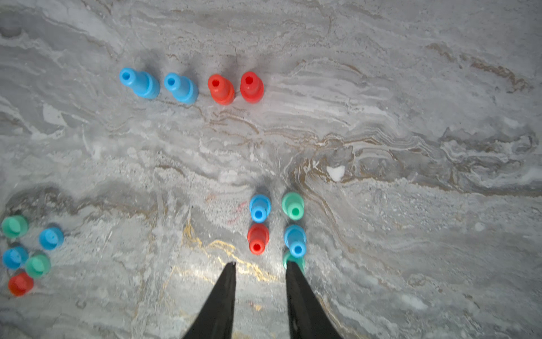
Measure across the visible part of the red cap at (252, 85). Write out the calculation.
Actual size ≈ 3.4 cm
Edges: (250, 103), (254, 72)
Apparent size = √((254 - 250)² + (103 - 72)²) = 31 px
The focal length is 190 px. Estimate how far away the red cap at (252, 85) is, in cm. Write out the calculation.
Depth = focal length · actual size / apparent size = 190 · 3.4 / 31 = 20.8 cm
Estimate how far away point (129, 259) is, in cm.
24.6
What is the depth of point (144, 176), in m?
0.238
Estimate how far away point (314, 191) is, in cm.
23.0
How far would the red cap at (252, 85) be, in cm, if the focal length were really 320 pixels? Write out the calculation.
Depth = focal length · actual size / apparent size = 320 · 3.4 / 31 = 35.1 cm
